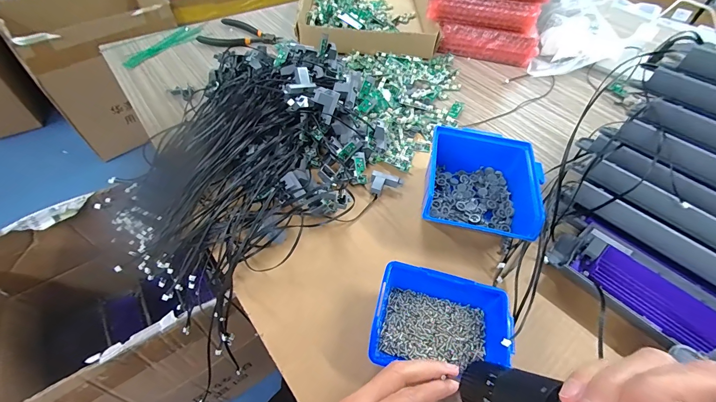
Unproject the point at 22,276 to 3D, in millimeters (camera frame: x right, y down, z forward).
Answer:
(-707, 160, 676)

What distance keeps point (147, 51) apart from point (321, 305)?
589 millimetres

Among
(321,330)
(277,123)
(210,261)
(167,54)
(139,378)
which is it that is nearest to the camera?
(321,330)

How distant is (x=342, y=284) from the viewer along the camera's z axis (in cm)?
32.4

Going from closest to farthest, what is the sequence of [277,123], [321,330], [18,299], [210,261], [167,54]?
[321,330]
[210,261]
[277,123]
[167,54]
[18,299]

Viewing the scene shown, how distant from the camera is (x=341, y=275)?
0.33m

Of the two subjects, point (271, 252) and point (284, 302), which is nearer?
point (284, 302)

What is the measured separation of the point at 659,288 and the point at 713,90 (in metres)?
0.20

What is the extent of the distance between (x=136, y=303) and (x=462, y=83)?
35.90 inches

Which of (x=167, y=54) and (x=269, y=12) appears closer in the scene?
(x=167, y=54)

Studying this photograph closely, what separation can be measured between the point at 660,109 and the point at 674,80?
0.03m

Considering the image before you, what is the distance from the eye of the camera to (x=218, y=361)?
63.9 cm

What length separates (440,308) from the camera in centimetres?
30.1

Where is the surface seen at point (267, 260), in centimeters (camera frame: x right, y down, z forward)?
(-9.7, 6.4, 34.4)

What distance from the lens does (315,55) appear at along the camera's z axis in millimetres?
460

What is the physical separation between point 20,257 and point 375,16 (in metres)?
0.88

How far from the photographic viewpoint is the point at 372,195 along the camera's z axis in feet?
1.32

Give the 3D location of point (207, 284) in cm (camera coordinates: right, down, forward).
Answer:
(-15.9, 8.8, 33.9)

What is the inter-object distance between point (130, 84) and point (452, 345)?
613mm

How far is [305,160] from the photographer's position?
40.5 cm

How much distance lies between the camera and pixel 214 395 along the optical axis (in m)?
0.77

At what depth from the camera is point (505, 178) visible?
417 millimetres

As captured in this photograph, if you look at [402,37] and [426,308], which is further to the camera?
[402,37]
